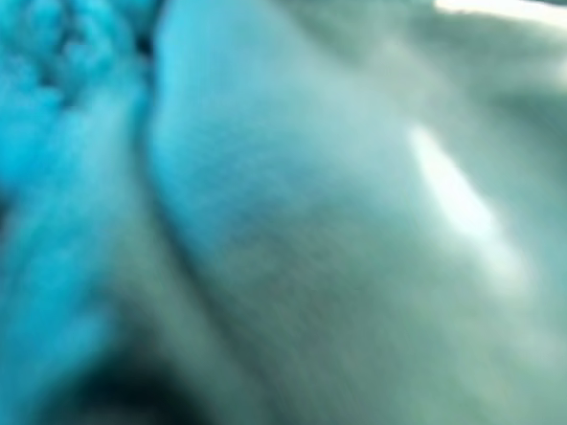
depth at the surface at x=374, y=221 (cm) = 6.2
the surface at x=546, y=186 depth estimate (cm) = 7.7
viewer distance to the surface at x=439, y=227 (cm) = 6.4
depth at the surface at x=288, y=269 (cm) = 5.6
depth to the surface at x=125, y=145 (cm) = 6.4
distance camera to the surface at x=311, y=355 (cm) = 5.2
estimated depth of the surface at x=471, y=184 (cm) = 7.2
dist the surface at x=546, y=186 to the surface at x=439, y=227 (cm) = 3.4
